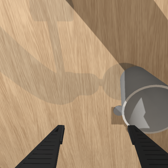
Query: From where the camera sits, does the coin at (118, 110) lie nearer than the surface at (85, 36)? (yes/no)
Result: no
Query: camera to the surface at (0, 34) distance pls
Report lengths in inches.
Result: ~11.1in
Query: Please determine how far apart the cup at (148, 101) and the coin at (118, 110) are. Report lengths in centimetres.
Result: ~7.9cm
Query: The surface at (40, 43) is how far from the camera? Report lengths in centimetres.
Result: ~28.2cm
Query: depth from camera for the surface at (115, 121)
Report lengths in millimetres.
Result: ~344mm
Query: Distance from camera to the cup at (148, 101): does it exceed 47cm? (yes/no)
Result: no
